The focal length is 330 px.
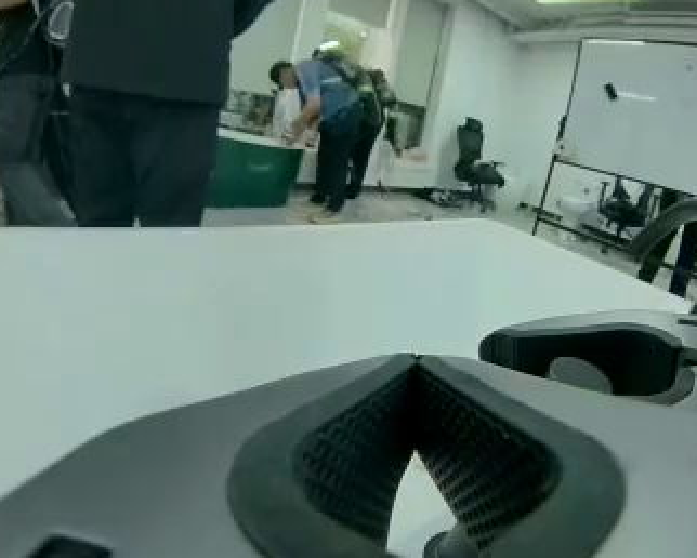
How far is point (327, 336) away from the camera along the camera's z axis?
513mm

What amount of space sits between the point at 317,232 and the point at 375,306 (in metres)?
0.266

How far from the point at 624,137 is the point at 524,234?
49.92 inches

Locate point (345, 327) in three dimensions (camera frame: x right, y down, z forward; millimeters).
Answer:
(-6, 77, 533)

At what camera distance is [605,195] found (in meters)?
2.826

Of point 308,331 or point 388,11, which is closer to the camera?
point 308,331

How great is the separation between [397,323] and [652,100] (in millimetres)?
2012

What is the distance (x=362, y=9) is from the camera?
2642mm

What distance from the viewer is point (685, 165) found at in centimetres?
112.9

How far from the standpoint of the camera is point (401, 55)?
10.025ft

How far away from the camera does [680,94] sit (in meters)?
1.017

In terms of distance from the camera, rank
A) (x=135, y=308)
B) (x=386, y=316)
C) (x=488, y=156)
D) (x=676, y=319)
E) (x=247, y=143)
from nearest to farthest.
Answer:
(x=676, y=319) < (x=135, y=308) < (x=386, y=316) < (x=247, y=143) < (x=488, y=156)

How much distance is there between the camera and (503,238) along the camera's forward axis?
3.084 feet

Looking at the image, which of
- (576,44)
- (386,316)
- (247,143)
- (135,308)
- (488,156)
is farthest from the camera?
(488,156)

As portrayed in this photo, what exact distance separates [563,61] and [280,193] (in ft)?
12.512

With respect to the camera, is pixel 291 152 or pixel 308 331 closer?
pixel 308 331

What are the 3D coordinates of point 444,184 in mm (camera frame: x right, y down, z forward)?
(1262, -1225, 4055)

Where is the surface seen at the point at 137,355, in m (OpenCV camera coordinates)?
(-0.273, 0.108, 0.413)

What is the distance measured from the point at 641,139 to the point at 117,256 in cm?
232.5

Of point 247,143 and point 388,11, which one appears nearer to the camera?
point 247,143

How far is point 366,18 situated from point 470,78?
5.160 feet

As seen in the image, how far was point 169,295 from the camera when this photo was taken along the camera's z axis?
0.510 m

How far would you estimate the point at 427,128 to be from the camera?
11.967 feet
